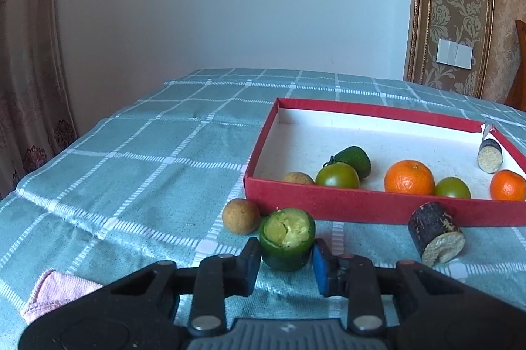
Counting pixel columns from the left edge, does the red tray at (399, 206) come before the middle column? no
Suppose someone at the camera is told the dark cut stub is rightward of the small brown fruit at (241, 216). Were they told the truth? yes
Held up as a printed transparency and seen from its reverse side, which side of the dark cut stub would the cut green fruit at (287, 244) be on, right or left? right
